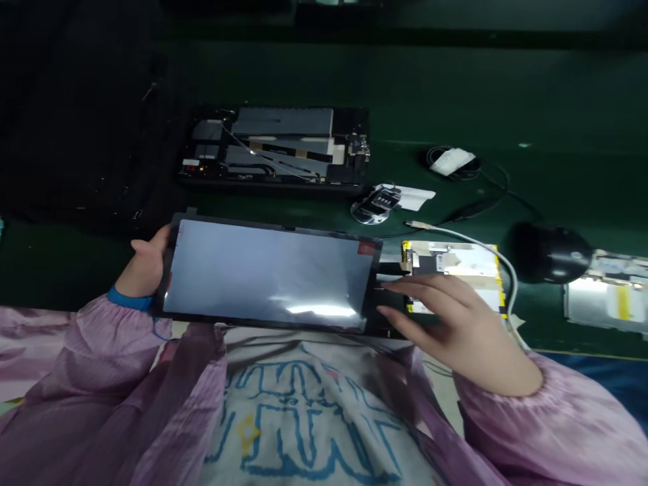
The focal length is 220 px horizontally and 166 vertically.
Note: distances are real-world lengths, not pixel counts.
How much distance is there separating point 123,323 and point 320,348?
264 millimetres

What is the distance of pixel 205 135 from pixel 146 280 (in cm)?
26.9

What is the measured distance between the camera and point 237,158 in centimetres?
27.8

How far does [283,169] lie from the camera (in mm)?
288

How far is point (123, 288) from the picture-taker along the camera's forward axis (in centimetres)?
17.5

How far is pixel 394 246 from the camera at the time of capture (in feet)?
1.17

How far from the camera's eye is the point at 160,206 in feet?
0.76

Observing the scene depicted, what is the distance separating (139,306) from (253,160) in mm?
279

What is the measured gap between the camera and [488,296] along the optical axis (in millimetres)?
367

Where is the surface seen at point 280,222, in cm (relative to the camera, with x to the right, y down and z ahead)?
(-6.7, -4.2, 33.0)

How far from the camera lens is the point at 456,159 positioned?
39.1 cm

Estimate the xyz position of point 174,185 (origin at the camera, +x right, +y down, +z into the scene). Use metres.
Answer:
(-0.196, -0.104, 0.250)

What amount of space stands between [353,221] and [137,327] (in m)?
0.34

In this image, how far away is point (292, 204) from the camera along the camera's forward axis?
31.7 cm

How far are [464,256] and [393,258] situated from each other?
0.10 meters

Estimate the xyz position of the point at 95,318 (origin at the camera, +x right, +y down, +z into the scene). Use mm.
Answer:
(-234, 106, 169)

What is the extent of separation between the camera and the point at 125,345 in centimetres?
17.8
